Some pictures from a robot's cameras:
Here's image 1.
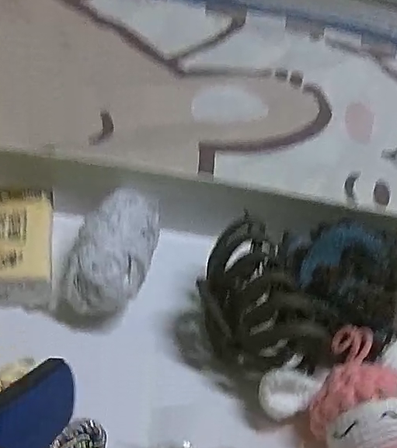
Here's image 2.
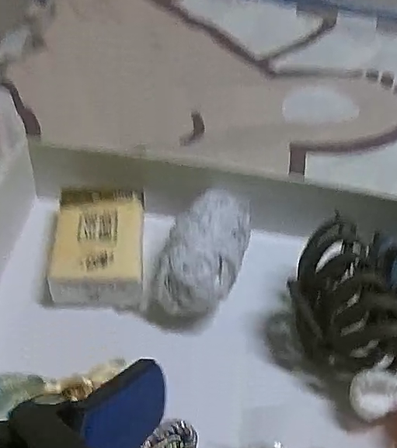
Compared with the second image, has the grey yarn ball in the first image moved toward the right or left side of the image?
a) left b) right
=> a)
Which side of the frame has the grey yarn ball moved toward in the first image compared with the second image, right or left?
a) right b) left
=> b)
